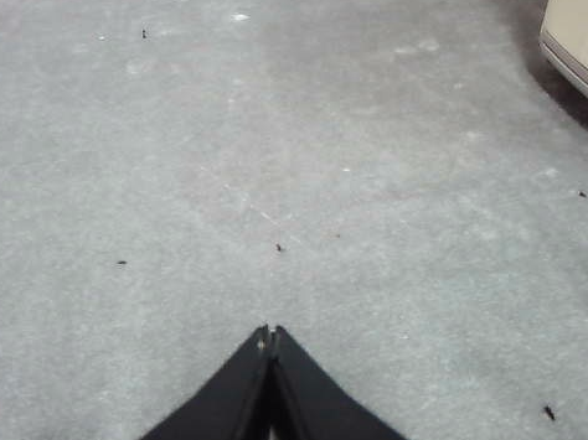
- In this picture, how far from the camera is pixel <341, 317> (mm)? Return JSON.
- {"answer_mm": 229}
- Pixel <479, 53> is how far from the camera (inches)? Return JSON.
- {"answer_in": 15.3}
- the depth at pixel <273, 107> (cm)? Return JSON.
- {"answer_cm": 35.1}
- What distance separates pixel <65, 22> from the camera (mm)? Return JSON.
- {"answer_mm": 458}
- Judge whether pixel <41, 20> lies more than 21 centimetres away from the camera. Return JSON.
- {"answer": true}
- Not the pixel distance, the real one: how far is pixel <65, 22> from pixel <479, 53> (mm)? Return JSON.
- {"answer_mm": 322}
